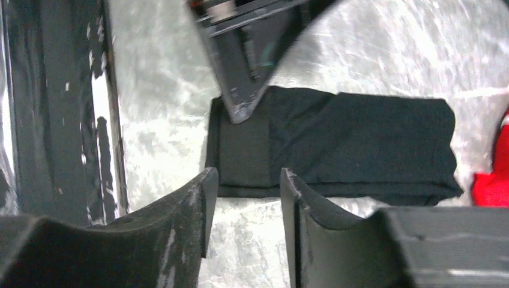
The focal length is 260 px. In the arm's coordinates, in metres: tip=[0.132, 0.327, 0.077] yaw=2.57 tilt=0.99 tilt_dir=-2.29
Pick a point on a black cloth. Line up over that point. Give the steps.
Black cloth: pixel (363, 144)
Going straight down, the gripper lands at: (236, 174)
Gap right in the picture ≈ 0.115 m
Gap up in the picture ≈ 0.026 m
Picture right, in the arm's axes = (cos(yaw), sin(yaw)) = (cos(2.57), sin(2.57)) = (-0.841, 0.541)
Picture up, in the arm's axes = (-sin(yaw), cos(yaw)) = (-0.541, -0.841)
Move = gap right · picture right + gap up · picture up = 0.115 · (-0.841, 0.541) + 0.026 · (-0.541, -0.841) = (-0.111, 0.040) m
Target = tip + move = (0.132, 0.327) + (-0.111, 0.040) = (0.021, 0.367) m
Length of the move = √((-0.111)² + 0.040²) = 0.118 m
Lined up to begin with (within 0.02 m)? 0.118 ≥ 0.02, so no
